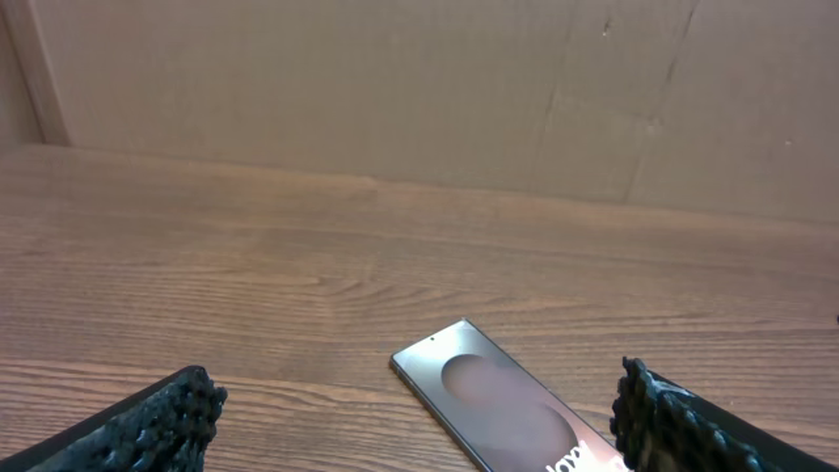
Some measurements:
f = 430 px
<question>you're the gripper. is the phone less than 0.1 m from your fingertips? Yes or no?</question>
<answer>no</answer>
